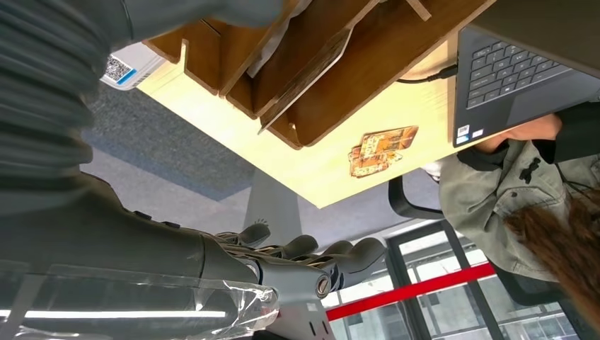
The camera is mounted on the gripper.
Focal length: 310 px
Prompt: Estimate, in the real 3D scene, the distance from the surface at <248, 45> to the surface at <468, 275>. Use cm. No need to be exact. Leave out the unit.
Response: 132

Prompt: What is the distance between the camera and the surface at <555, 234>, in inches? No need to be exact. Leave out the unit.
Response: 28

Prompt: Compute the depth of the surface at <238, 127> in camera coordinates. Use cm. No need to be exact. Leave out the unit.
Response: 36

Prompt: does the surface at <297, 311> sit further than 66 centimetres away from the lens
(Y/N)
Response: Y

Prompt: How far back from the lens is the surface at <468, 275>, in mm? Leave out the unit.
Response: 1182

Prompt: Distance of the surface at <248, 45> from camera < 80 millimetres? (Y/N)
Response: N

